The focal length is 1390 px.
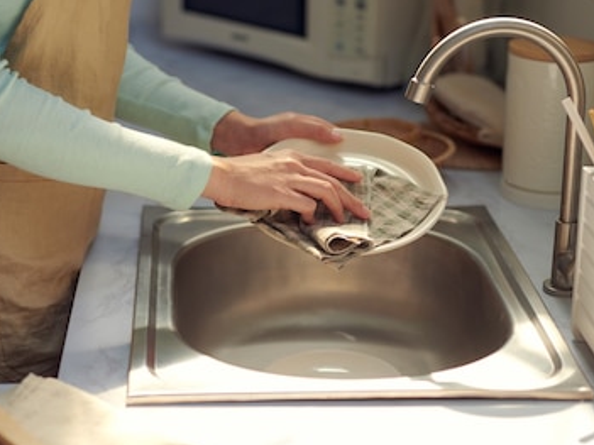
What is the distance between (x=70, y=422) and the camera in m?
1.10

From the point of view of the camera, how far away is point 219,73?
2.34 meters

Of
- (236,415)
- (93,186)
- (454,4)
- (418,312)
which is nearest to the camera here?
(236,415)

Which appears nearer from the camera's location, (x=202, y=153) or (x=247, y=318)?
(x=202, y=153)

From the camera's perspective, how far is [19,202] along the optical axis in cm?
142

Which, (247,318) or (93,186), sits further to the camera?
(247,318)

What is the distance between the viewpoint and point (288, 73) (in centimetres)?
236

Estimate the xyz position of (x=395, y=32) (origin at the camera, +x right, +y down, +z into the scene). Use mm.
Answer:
(154, -298, 2194)

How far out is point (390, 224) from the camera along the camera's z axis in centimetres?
142

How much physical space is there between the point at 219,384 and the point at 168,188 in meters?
0.20

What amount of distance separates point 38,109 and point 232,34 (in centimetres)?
115

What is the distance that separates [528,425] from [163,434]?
300mm

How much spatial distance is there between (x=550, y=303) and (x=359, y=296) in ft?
1.12

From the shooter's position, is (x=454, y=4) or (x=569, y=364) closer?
(x=569, y=364)

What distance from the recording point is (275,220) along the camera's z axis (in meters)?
1.39

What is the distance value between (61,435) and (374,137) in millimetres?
654

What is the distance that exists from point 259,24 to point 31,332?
100 cm

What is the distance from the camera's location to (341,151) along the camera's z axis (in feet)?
5.25

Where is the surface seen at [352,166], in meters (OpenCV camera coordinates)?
(0.06, -0.06, 1.55)

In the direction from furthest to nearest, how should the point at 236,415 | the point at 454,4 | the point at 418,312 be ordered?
the point at 454,4, the point at 418,312, the point at 236,415

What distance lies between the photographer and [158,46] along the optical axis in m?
2.52

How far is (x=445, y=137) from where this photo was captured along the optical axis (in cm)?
190

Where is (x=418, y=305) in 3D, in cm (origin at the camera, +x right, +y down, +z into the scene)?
(15, 10, 167)
